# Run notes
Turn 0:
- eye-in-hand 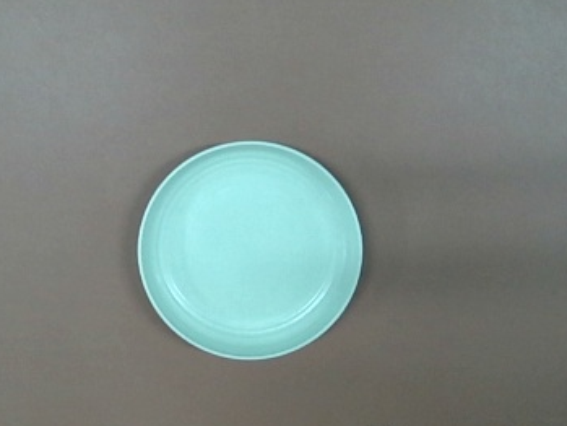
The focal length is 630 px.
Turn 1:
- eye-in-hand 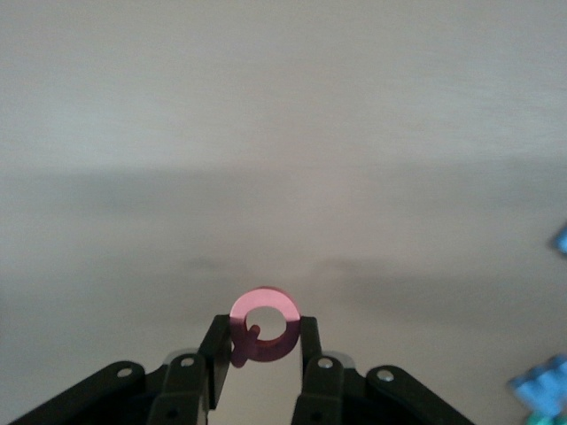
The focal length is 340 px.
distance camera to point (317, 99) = 0.215 m
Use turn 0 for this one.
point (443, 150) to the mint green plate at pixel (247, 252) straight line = 0.203 m
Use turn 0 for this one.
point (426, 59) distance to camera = 0.577 m
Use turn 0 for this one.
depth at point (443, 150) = 0.592 m
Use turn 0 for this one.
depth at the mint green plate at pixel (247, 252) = 0.587 m
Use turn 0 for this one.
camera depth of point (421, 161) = 0.592 m
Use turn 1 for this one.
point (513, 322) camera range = 0.230 m
